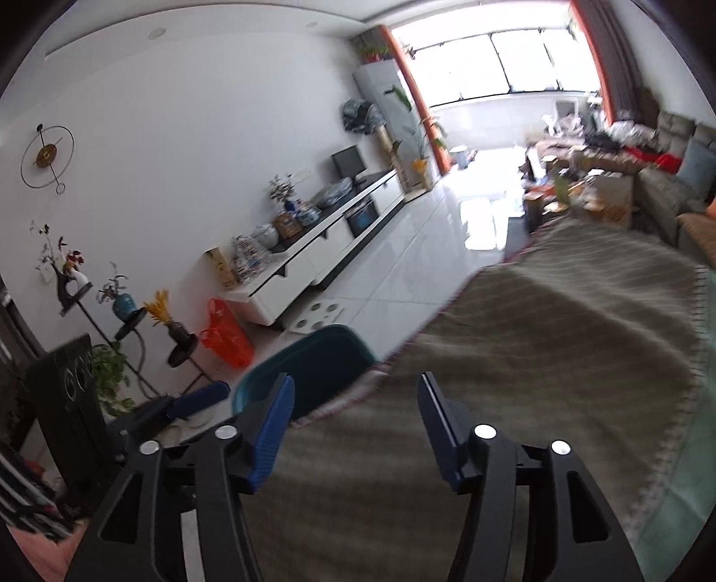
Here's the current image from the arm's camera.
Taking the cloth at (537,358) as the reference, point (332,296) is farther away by 1.7 m.
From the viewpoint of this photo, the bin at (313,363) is 0.4 m away.
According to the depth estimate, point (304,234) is 1.8 m from the camera.
